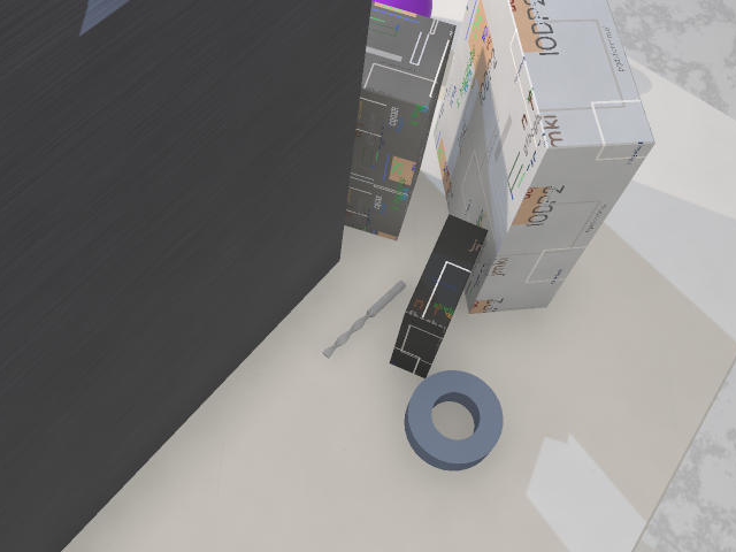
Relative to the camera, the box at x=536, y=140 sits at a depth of 17.1in.
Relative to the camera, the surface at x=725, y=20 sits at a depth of 70.1in.
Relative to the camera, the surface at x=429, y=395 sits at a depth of 21.6in.
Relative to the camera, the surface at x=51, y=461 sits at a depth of 16.2in.
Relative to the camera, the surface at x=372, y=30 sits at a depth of 19.8in.
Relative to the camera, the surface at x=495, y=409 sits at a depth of 21.6in.
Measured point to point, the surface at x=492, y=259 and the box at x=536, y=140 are 4.4in apart.
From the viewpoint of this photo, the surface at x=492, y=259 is 20.8in away.
